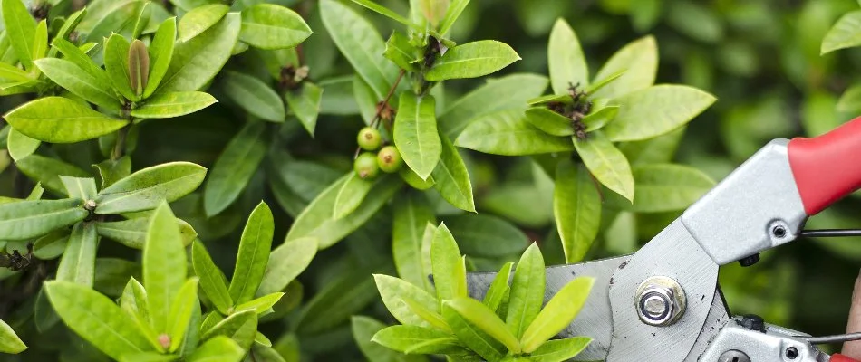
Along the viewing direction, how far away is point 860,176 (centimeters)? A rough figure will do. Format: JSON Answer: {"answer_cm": 40}
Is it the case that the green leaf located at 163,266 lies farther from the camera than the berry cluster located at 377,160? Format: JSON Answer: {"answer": false}
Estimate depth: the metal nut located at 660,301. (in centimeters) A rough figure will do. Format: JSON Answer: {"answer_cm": 42}
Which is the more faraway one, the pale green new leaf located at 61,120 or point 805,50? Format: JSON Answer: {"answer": "point 805,50"}
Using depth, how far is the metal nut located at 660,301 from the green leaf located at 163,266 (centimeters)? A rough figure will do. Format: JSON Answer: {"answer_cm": 15}
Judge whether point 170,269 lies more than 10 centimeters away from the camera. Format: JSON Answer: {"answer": true}
